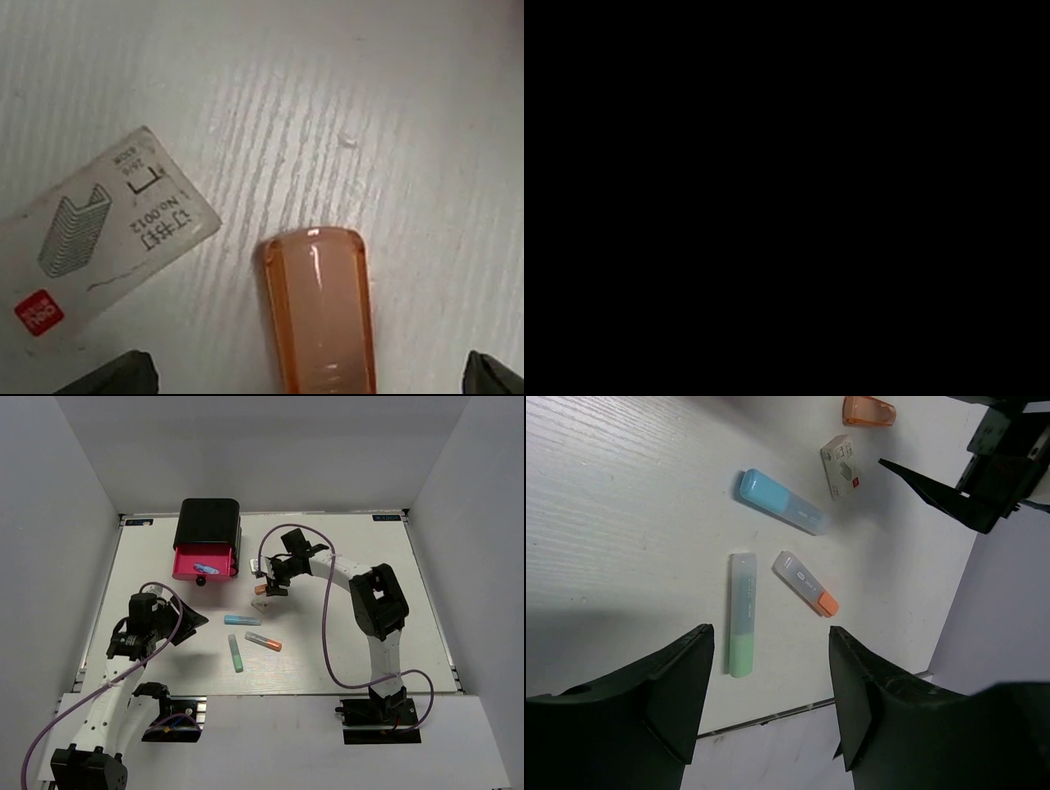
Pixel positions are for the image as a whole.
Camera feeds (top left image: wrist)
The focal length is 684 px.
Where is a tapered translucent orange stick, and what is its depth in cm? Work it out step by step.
Position in the image: (326, 382)
Endpoints: (281, 388), (375, 374)
Apparent size = sqrt((375 - 281)^2 + (388 - 374)^2) = 95 px
Real size: about 2.5 cm
Depth = focal length * real size / apparent size = 684 * 2.5 / 95 = 18.0 cm
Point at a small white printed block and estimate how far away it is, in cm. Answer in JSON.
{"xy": [82, 237], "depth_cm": 15.9}
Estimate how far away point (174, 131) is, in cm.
17.8
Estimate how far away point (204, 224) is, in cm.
16.7
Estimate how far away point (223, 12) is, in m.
0.179
